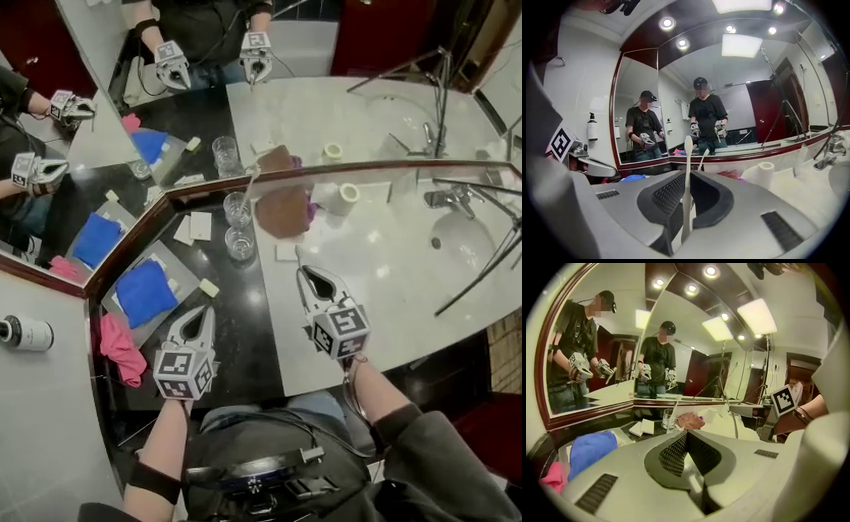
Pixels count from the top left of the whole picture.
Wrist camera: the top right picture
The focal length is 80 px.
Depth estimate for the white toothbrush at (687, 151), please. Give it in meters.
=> Depth: 0.129 meters.
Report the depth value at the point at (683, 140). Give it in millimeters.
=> Close to 1322 millimeters.
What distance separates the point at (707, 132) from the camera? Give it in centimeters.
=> It's roughly 90.0 centimeters from the lens.
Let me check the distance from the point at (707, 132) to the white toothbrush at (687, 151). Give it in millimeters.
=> Around 804 millimeters, point to point.
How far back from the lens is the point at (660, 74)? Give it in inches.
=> Around 37.9 inches.
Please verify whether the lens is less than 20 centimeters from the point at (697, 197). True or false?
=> True
